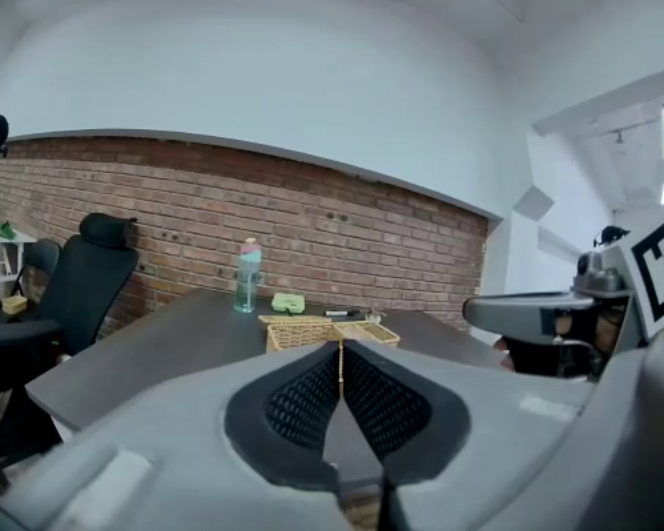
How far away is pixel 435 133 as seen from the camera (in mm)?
901

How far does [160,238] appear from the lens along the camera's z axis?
81.8 cm

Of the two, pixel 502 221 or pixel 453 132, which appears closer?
pixel 453 132

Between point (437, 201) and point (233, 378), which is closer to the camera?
point (233, 378)

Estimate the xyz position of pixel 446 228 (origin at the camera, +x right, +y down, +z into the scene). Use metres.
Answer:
(0.717, -0.224, 1.127)

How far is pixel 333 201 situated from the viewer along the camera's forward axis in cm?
97.3

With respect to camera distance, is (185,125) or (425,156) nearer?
(185,125)

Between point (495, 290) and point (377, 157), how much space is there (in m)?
1.17

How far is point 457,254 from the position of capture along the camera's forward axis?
1.16 metres

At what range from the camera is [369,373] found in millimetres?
88

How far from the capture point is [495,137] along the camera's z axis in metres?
1.01

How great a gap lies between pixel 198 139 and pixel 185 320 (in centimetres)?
77.9

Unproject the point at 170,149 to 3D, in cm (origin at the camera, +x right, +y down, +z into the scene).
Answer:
(-83.3, -56.1, 77.1)

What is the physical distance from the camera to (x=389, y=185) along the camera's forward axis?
102.0 centimetres

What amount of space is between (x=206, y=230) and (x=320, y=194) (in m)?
0.57

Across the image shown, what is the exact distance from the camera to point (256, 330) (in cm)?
60.8

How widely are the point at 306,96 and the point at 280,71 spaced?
20.7 centimetres

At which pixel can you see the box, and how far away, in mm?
[294, 337], 487 mm
